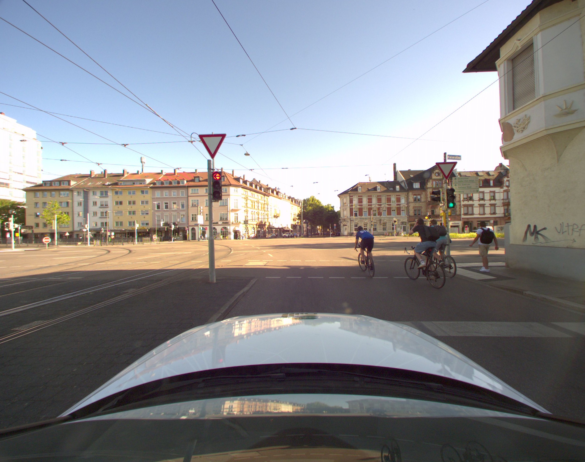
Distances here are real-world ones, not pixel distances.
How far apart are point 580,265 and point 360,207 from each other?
174 ft

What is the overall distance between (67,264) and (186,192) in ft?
171

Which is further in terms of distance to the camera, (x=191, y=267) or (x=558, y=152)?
(x=191, y=267)

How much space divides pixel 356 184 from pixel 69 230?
78857mm

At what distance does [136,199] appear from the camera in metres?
58.5

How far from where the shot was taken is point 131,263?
10778mm

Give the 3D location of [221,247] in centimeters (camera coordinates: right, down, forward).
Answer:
(-743, 171, 2175)

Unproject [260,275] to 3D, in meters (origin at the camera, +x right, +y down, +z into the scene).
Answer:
(-1.23, 1.52, 7.36)

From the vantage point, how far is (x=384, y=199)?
189 ft

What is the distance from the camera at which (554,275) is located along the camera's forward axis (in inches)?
245

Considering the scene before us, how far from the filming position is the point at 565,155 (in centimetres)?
593

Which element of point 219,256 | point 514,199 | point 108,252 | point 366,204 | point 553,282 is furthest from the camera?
point 366,204

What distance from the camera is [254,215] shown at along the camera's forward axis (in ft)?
222

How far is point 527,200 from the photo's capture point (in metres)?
6.99

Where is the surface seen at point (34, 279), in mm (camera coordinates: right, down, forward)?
(-8771, 1633, 7332)

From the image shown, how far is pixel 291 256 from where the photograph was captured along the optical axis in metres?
12.7

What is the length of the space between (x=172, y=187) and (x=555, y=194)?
6629 centimetres

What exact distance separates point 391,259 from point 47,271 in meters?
15.0

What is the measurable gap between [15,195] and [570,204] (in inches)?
4974

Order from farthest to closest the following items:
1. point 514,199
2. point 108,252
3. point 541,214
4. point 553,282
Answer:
1. point 108,252
2. point 514,199
3. point 541,214
4. point 553,282

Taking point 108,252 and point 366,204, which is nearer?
point 108,252

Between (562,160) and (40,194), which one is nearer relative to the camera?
(562,160)

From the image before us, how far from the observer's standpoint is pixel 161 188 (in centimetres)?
5838
